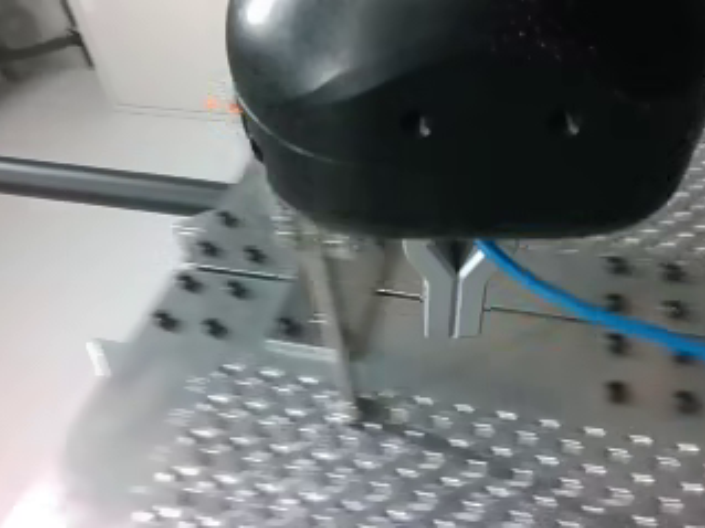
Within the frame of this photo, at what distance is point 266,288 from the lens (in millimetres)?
395

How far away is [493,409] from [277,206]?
0.210 m

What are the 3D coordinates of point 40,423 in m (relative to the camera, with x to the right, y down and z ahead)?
(-0.545, 0.280, 1.220)

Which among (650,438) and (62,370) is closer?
(650,438)

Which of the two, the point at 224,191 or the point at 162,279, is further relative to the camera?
the point at 162,279

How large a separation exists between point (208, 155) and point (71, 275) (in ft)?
1.560

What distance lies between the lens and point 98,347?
399 millimetres

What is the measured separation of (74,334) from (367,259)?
3.711 ft

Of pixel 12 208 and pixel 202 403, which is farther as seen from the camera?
pixel 12 208

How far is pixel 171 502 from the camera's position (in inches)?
11.87

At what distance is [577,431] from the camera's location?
0.302 metres

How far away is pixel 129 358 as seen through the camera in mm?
368

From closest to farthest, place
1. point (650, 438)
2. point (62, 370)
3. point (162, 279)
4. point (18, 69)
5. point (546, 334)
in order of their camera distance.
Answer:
point (650, 438), point (546, 334), point (62, 370), point (162, 279), point (18, 69)

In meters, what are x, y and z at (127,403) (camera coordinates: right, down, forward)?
(-0.112, 0.070, 0.345)

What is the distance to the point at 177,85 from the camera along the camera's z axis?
1.865 meters

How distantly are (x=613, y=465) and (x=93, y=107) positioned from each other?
6.591 feet

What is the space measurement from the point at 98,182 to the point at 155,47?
1.388 m

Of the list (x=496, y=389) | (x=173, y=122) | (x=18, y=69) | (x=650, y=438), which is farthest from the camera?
(x=18, y=69)

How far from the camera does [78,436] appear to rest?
33.4 centimetres

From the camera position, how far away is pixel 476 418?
0.314 metres

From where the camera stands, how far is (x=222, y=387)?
34.5cm

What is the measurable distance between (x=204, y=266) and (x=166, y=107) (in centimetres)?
164.1

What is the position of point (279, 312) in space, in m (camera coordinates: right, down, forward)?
(-0.040, 0.027, 0.374)
